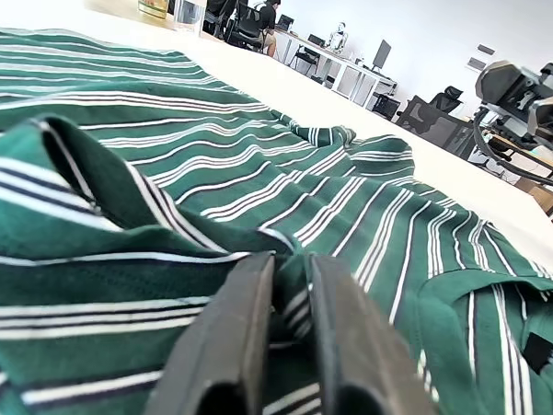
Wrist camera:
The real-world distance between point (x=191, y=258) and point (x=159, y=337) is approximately 0.02 m.
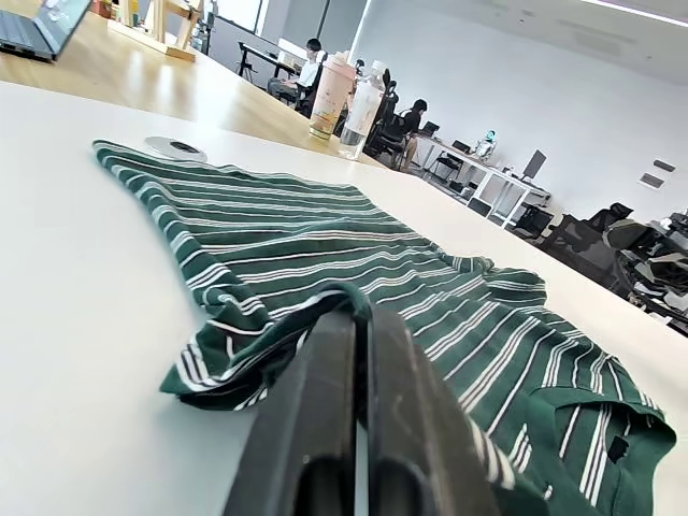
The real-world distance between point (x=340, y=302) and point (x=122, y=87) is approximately 0.56 m.
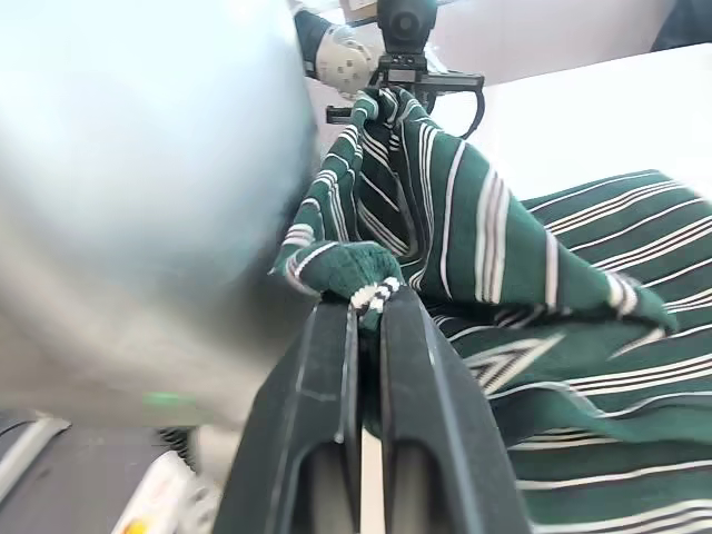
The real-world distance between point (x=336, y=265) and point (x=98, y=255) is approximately 0.09 m.
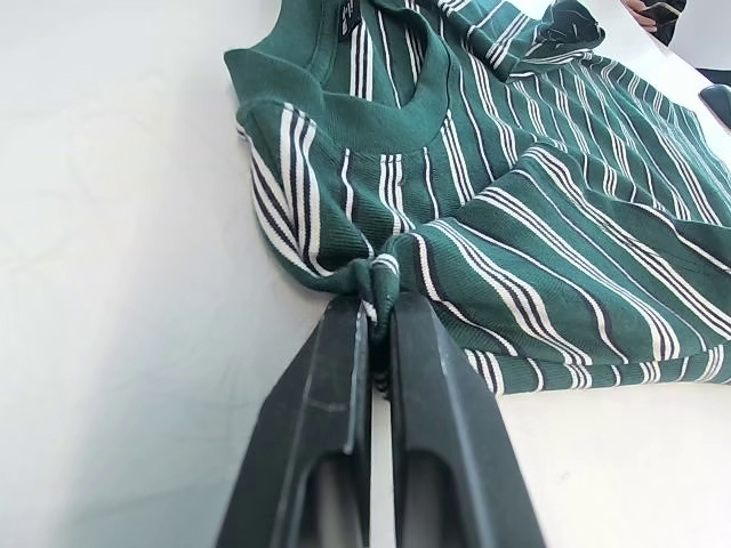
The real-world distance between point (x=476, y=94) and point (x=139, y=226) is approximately 0.19 m.
